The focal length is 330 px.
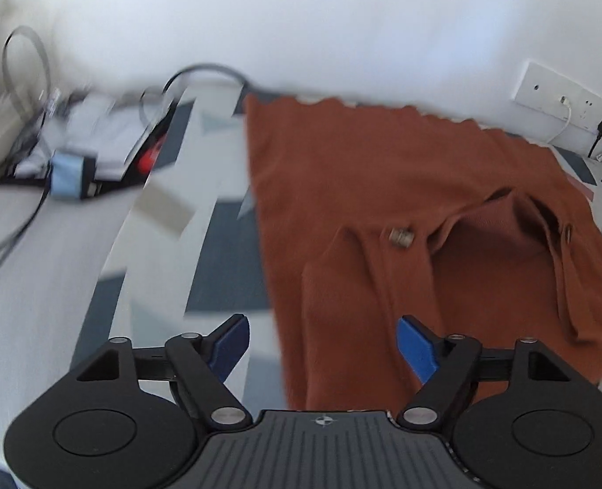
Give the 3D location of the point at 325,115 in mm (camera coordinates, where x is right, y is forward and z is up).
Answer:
(31, 425, 175)

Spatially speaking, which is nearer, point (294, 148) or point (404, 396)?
point (404, 396)

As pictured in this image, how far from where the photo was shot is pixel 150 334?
8.57 inches

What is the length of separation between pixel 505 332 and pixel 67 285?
0.377 meters

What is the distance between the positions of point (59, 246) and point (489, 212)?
398 millimetres

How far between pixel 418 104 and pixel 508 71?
18.3 centimetres

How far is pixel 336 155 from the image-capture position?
0.368 m

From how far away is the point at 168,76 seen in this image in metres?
0.422

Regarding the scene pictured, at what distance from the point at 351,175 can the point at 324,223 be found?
7.9 cm

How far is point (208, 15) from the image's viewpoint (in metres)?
0.372

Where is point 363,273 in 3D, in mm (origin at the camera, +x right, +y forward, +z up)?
(50, 258, -23)

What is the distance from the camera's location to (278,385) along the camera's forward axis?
21.0 cm

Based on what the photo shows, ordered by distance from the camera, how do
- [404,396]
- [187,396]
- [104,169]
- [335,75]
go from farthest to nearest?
1. [335,75]
2. [104,169]
3. [404,396]
4. [187,396]

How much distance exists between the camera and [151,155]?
0.381 metres

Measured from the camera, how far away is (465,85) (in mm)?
456

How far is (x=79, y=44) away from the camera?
0.355 metres

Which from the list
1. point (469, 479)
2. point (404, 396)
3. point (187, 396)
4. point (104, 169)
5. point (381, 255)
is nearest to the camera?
point (469, 479)

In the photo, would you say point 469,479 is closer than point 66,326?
Yes

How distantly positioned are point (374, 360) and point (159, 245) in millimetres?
203

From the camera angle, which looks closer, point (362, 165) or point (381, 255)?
point (381, 255)

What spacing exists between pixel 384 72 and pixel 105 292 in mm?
473

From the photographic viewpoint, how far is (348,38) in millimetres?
415

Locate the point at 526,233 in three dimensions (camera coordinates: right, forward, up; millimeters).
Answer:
(222, 272, 11)
